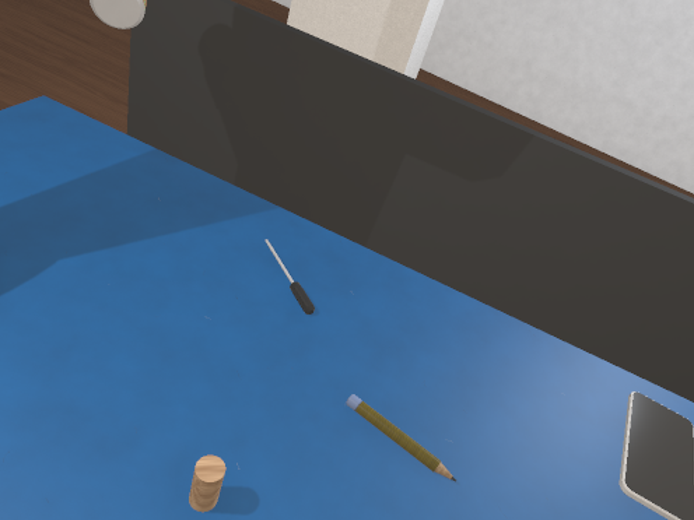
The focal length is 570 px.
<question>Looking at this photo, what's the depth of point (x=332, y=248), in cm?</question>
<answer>Approximately 73.1 centimetres.</answer>
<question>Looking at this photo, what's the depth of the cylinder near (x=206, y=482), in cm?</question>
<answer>Approximately 39.7 centimetres.</answer>
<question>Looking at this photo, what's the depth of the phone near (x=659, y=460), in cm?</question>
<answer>Approximately 58.7 centimetres.</answer>
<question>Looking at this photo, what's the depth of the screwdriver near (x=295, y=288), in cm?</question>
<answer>Approximately 63.2 centimetres.</answer>
